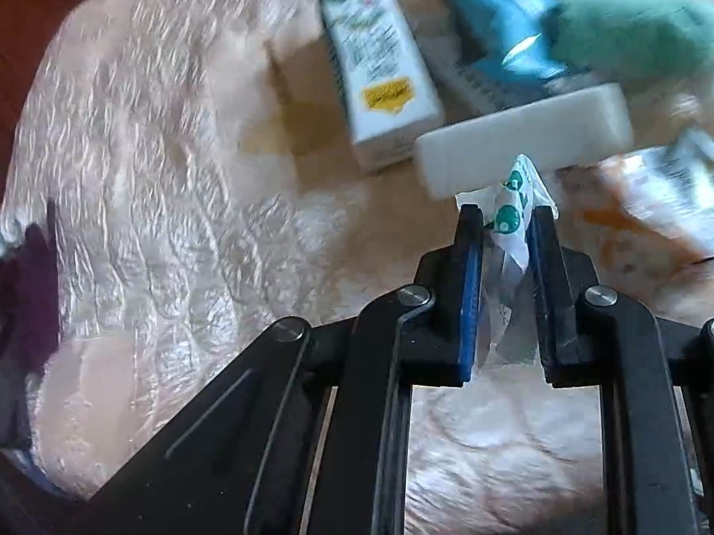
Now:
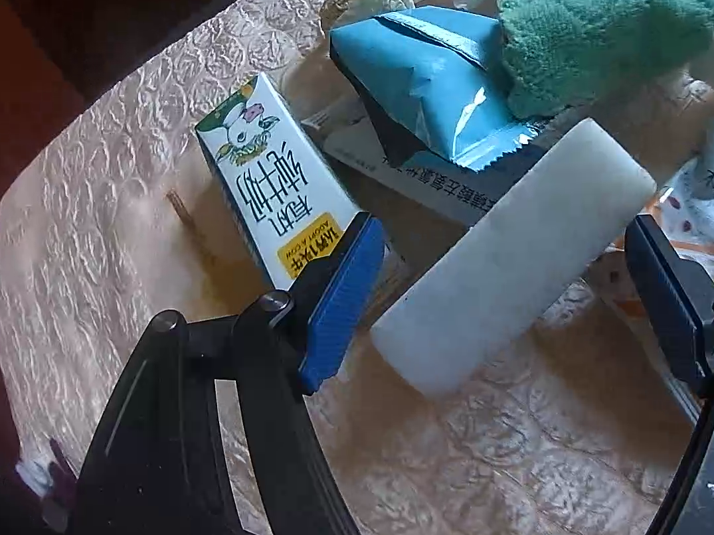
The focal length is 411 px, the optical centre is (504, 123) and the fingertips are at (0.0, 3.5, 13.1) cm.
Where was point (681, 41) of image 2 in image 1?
[681, 55]
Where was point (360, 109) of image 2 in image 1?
[449, 26]
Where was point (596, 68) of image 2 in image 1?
[617, 49]
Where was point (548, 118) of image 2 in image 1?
[576, 69]
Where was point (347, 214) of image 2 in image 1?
[423, 81]
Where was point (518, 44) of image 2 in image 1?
[568, 17]
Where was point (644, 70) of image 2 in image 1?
[648, 65]
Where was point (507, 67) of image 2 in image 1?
[557, 28]
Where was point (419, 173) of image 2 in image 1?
[472, 82]
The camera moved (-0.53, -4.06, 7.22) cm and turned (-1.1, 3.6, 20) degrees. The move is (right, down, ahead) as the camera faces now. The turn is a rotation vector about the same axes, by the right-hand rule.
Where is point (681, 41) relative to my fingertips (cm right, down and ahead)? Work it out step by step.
In image 1: (681, 55)
Lens distortion: significant, but it mostly cancels in the depth
Corrected for the turn = (681, 55) rotated by (1.1, -3.6, -20) degrees = (618, -2)
Shift in x = 618 − 681 = -63 px
Pixels from centre = 618 − 504 = 114 px
Depth = (focal length × move right − pixels from centre × move ahead) ÷ shift = (411 × (-0.53) − 114 × 7.22) ÷ (-63) = (-217.83 − 823.08) ÷ (-63) = -1040.91 ÷ (-63) = 16.5 cm
Right of the camera ≈ 7.7 cm
Down from the camera ≈ -3.6 cm
Offset = (right, down, depth) − fingertips = (7.7, -3.6, 16.5) − (0.0, 3.5, 13.1) = (7.7, -7.1, 3.4) cm
Between the fingers? no
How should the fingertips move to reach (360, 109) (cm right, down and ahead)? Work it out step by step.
In image 1: (449, 26)
Lens distortion: small
Corrected for the turn = (449, 26) rotated by (1.1, -3.6, -20) degrees = (391, 46)
Shift in y = 46 − 109 = -63 px
Pixels from centre = 46 − 123 = -77 px
Depth = (focal length × move down − pixels from centre × move ahead) ÷ shift = (411 × (-4.06) − (-77) × 7.22) ÷ (-63) = (-1668.66 − (-555.94)) ÷ (-63) = -1112.72 ÷ (-63) = 17.7 cm
Right of the camera ≈ -6.5 cm
Down from the camera ≈ -0.6 cm
Offset = (right, down, depth) − fingertips = (-6.5, -0.6, 17.7) − (0.0, 3.5, 13.1) = (-6.5, -4.1, 4.6) cm
Between the fingers? no
